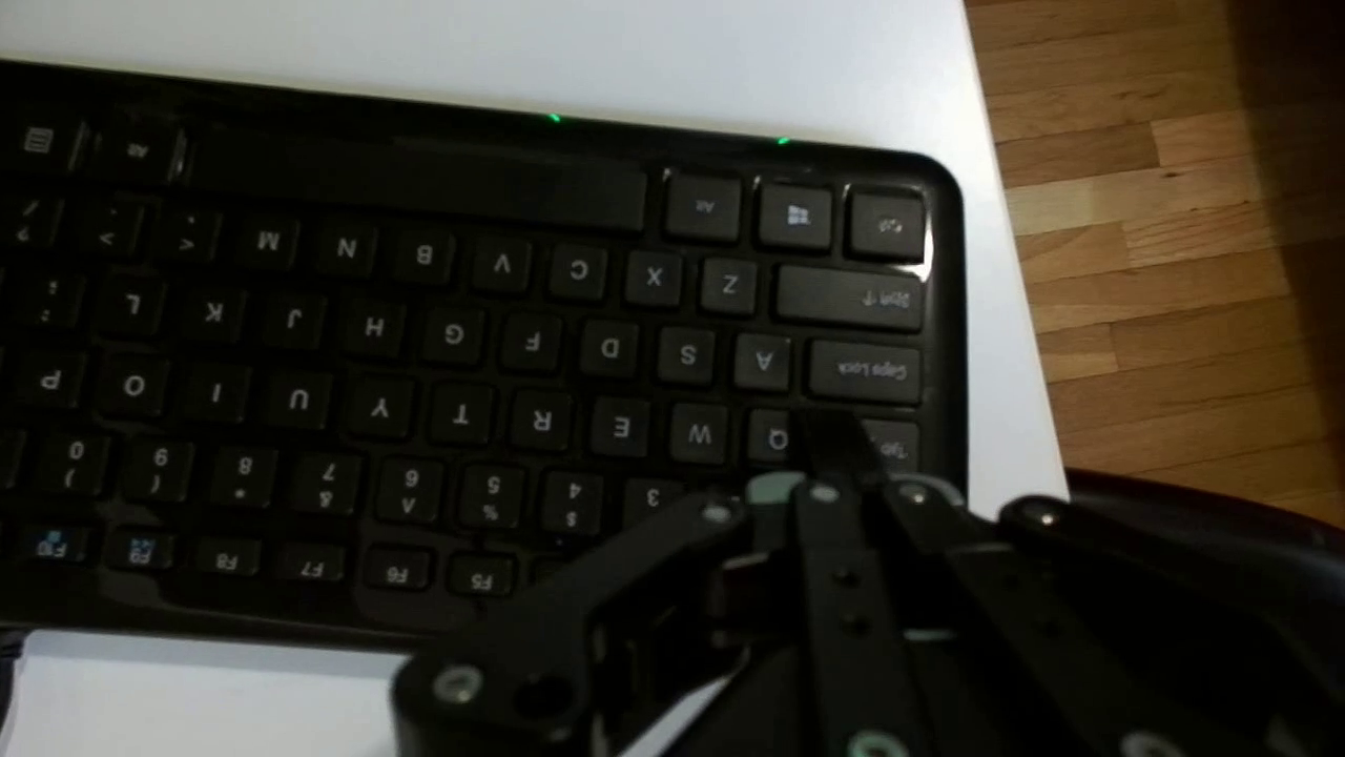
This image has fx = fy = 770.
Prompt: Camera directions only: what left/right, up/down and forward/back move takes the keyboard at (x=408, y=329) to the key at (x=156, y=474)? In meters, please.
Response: 0.054 meters to the left; 0.034 meters down; 0.011 meters back.

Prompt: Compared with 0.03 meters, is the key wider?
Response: No.

